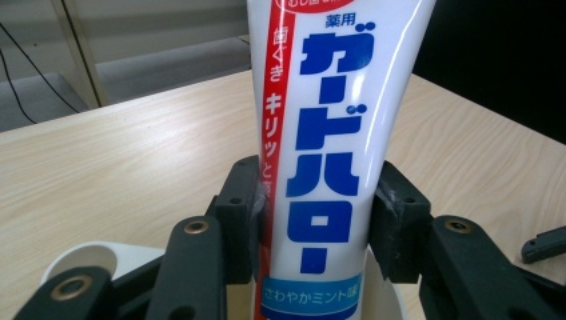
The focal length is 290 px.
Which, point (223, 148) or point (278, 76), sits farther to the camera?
point (223, 148)

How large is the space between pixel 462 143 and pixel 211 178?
29.7 centimetres

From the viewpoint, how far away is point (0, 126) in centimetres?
108.5

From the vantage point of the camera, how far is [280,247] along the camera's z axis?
79 millimetres

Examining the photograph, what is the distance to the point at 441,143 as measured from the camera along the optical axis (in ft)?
1.125

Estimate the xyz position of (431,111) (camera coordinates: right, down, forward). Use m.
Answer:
(0.204, -0.067, 0.397)

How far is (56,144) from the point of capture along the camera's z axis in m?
0.264

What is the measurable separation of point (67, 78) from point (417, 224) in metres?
1.487

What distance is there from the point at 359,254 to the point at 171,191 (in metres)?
0.198

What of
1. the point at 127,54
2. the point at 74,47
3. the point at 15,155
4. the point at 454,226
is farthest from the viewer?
the point at 127,54

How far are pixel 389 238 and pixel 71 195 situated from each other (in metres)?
0.247

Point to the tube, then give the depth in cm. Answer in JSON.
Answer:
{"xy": [334, 152], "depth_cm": 7.7}

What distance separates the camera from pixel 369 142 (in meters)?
0.077

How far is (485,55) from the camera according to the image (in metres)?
0.582

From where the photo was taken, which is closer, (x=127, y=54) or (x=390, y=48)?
(x=390, y=48)

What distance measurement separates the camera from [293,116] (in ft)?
0.252

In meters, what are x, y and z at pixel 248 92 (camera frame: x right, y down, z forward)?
(-0.044, -0.087, 0.373)

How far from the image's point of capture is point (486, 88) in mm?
608
